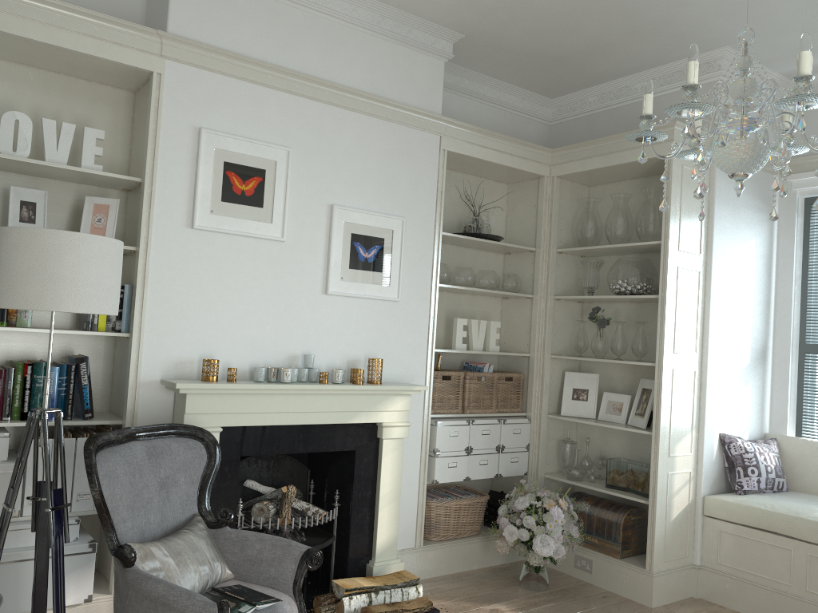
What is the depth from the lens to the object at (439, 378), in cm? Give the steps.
Opposite edges: (440, 353), (440, 410)
Actual size across the view ≈ 37.7 cm
Size in the image = 410 - 353 = 57 px
Focal length ≈ 710 px
Depth = focal length · actual size / size in the image = 710 · 37.7 / 57 = 469.6 cm
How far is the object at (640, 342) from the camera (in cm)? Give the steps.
Opposite edges: (639, 321), (639, 359)
Actual size across the view ≈ 24.0 cm
Size in the image = 359 - 321 = 38 px
Depth = focal length · actual size / size in the image = 710 · 24.0 / 38 = 448.4 cm
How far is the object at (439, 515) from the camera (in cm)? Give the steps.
Opposite edges: (437, 486), (437, 538)
Actual size across the view ≈ 33.7 cm
Size in the image = 538 - 486 = 52 px
Depth = focal length · actual size / size in the image = 710 · 33.7 / 52 = 460.1 cm
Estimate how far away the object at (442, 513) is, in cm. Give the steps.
Opposite edges: (445, 485), (443, 538)
Actual size across the view ≈ 34.6 cm
Size in the image = √((445 - 443)² + (538 - 485)²) = 53 px
Depth = focal length · actual size / size in the image = 710 · 34.6 / 53 = 463.5 cm
